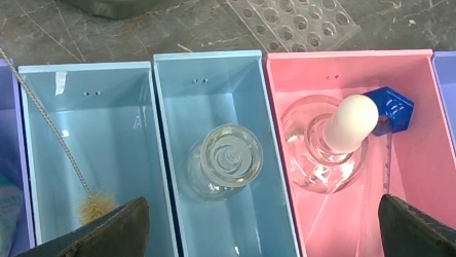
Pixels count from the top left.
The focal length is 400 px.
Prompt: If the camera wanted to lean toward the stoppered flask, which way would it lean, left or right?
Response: right

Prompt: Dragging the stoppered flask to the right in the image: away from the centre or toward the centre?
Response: away from the centre

